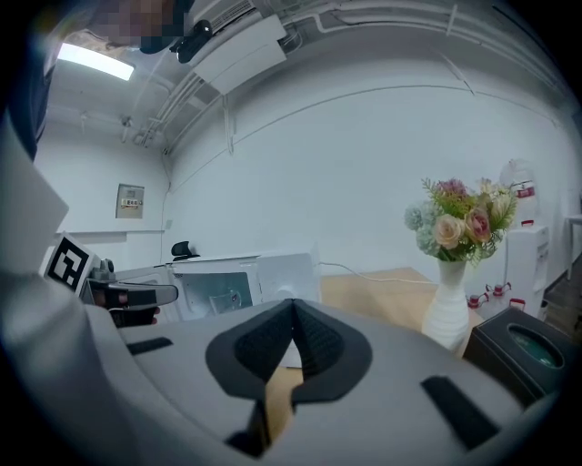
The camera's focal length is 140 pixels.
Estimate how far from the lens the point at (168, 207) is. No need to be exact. 1944 mm
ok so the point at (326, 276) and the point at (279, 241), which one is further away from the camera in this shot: the point at (279, 241)
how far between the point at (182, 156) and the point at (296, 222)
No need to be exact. 2481 mm
